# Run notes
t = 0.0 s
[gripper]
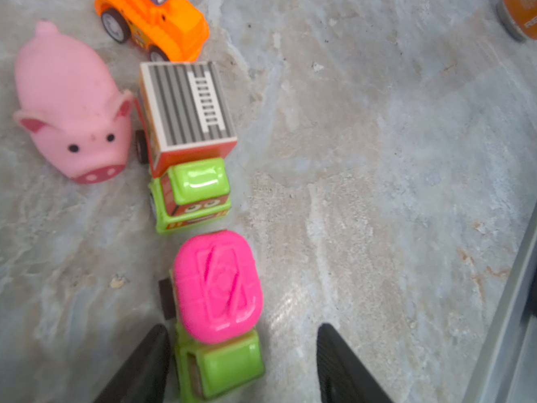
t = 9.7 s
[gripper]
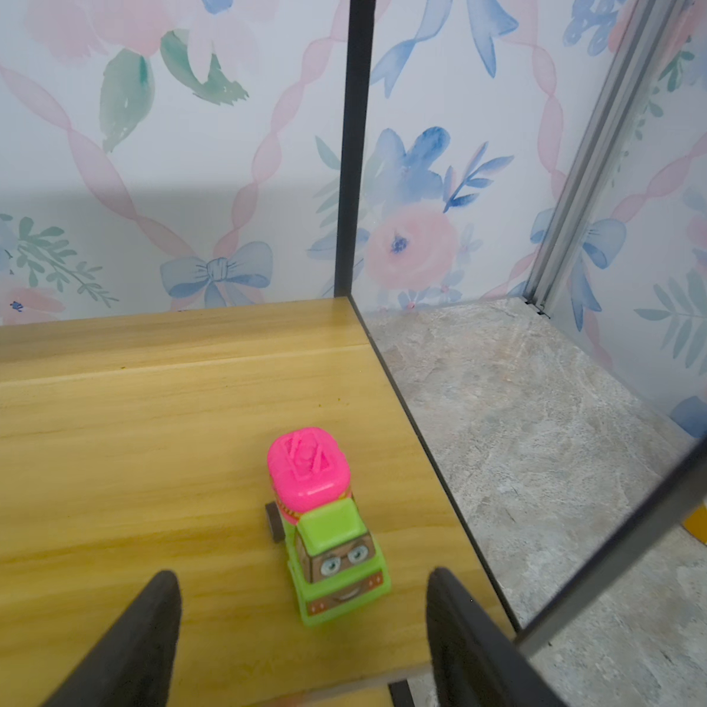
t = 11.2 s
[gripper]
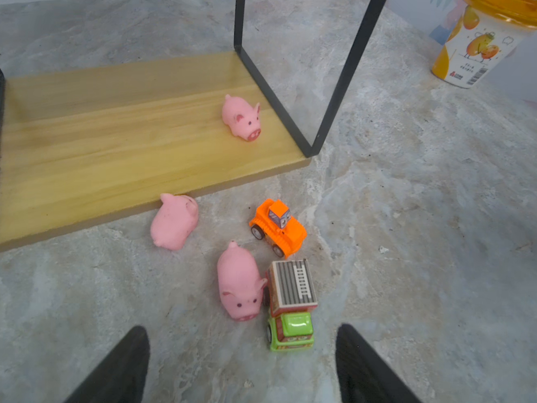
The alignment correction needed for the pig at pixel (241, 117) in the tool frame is 2 mm right and 21 mm up.
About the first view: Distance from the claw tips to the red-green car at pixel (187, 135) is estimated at 67 mm.
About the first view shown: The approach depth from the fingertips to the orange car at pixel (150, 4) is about 68 mm.
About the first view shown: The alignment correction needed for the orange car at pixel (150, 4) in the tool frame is 36 mm left and 98 mm up.
